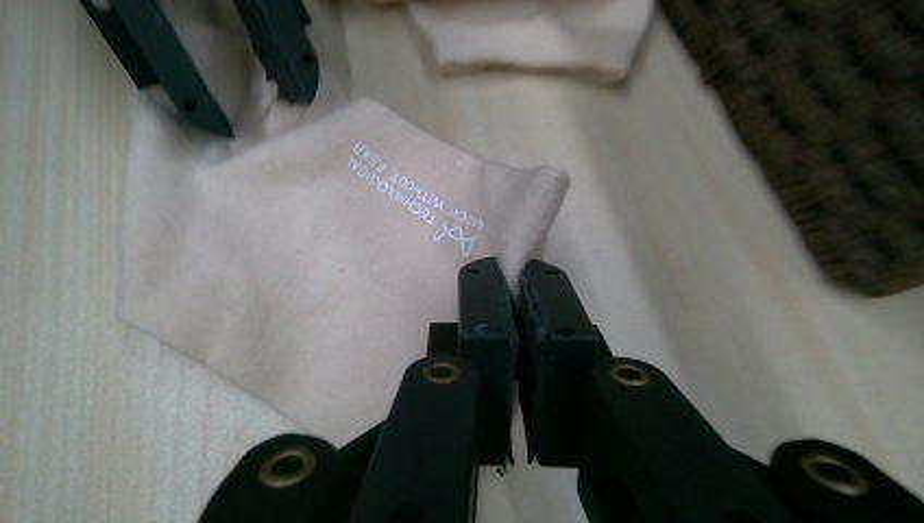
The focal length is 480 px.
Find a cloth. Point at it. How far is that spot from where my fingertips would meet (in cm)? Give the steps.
Where the fingertips would meet: at (499, 289), depth ≈ 11.2 cm
Cloth: at (306, 225), depth ≈ 11.2 cm
Forward = object depth − fingertip depth = 11.2 − 11.2 = 0.0 cm
Right of the fingertips ≈ -4.5 cm
Down from the fingertips ≈ -1.5 cm
Total distance = √(forward² + right² + down²) = √(0.0² + (-4.5)² + (-1.5)²) = 4.7 cm
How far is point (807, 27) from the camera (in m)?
0.128
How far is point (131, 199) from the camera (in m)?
0.103
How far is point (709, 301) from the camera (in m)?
0.134
